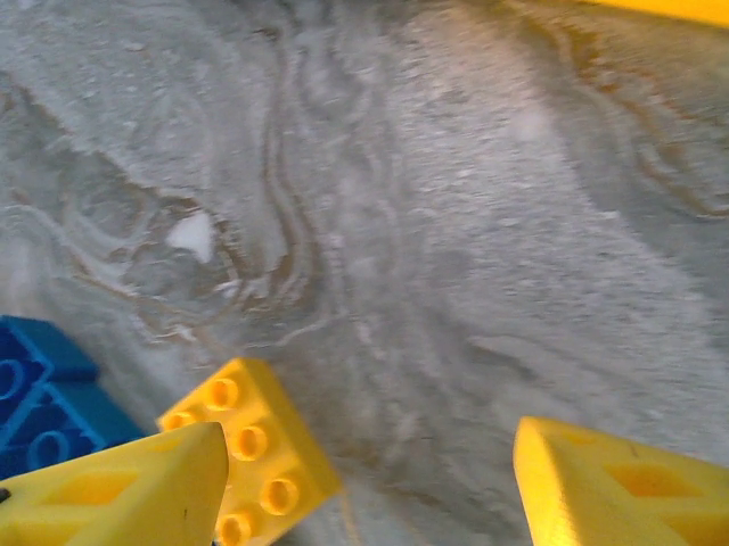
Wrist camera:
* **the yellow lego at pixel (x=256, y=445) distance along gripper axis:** 2.1 centimeters
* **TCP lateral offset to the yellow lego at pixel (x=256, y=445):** 3.1 centimeters to the left
